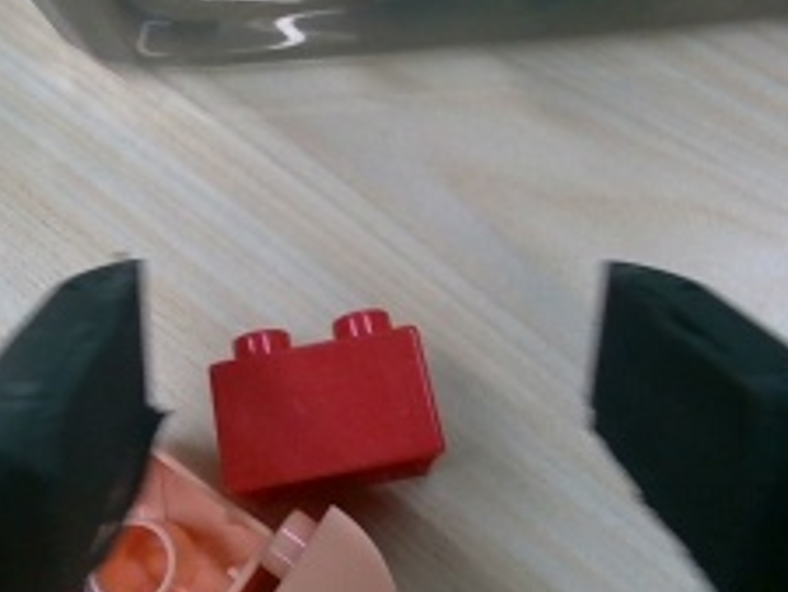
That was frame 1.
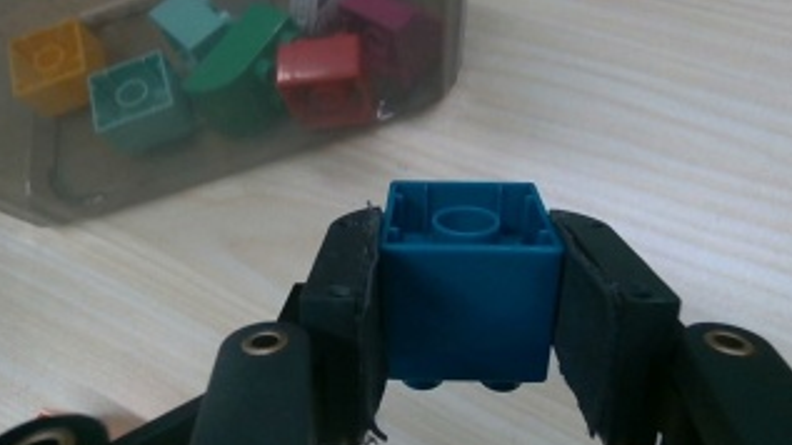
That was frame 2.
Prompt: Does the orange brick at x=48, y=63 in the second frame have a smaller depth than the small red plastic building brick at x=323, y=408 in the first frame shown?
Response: No.

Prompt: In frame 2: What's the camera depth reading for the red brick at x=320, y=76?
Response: About 0.189 metres.

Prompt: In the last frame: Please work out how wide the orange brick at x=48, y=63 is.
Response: About 0.026 metres.

